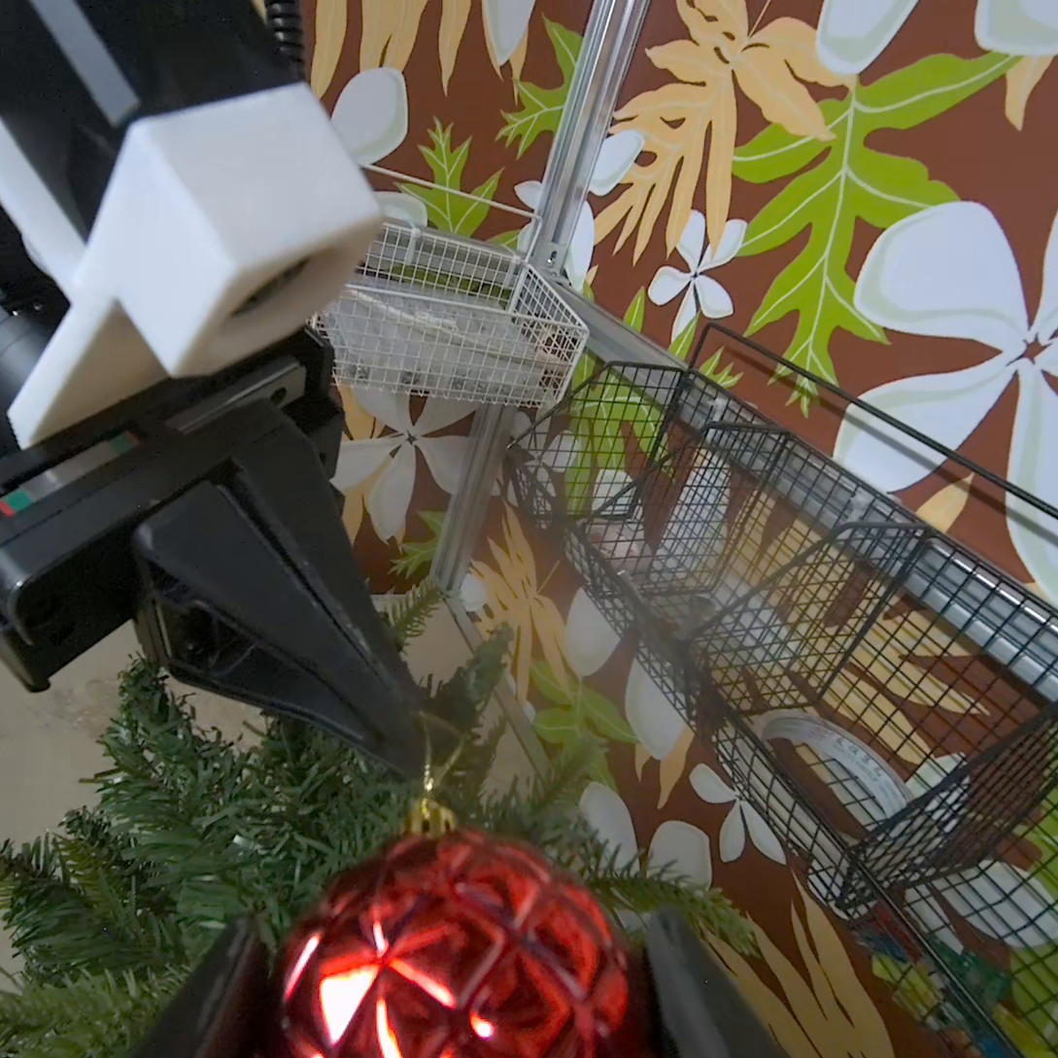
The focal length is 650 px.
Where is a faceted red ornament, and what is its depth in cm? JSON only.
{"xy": [460, 1046], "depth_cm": 7.0}
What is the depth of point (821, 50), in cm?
44.7
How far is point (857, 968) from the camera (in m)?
0.44
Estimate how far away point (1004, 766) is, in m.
0.36
